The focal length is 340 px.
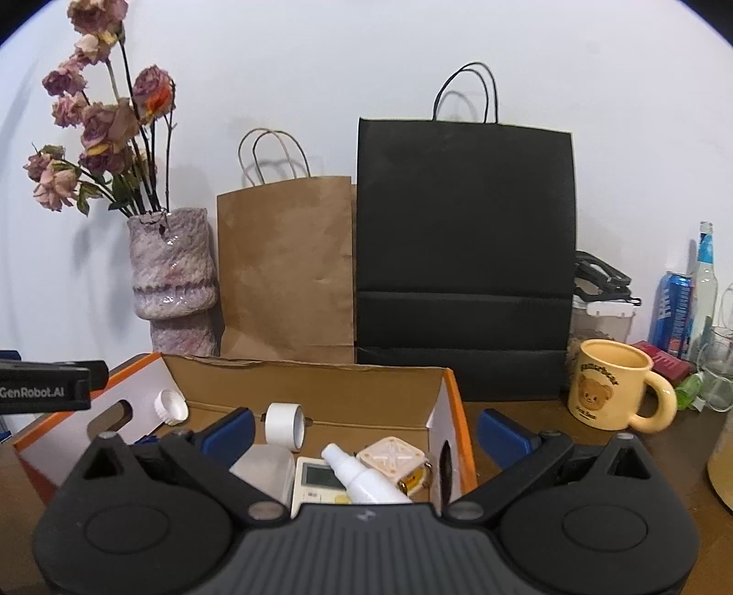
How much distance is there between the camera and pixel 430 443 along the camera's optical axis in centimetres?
29.9

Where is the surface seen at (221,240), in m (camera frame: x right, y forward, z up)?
(-0.216, 0.456, 0.133)

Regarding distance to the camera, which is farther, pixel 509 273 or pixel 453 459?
pixel 509 273

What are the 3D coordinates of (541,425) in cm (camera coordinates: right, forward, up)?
(19.0, 32.9, -10.4)

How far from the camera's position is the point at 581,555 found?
38 mm

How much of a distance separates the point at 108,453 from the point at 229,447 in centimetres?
4.4

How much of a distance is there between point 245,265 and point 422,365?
10.68 inches

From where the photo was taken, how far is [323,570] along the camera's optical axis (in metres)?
0.041

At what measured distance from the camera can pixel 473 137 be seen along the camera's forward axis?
1.051 feet

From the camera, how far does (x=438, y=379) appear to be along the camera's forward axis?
0.314 m

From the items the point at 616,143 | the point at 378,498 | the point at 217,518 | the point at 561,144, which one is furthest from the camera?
the point at 616,143

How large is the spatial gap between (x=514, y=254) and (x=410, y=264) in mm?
117

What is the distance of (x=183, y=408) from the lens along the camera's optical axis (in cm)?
34.6

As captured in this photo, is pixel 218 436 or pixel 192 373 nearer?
pixel 218 436

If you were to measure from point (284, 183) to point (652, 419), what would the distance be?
526mm

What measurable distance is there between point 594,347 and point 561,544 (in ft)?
1.283

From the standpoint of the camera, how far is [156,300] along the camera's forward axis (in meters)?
0.396

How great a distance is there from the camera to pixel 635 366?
314 mm

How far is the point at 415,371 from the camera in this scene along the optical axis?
1.033 ft

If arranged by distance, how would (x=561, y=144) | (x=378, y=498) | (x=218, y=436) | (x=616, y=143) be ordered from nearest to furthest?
(x=218, y=436), (x=378, y=498), (x=561, y=144), (x=616, y=143)

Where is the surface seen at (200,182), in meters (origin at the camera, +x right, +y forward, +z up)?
(-0.272, 0.468, 0.241)

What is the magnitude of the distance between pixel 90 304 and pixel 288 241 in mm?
541

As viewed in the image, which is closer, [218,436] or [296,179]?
[218,436]
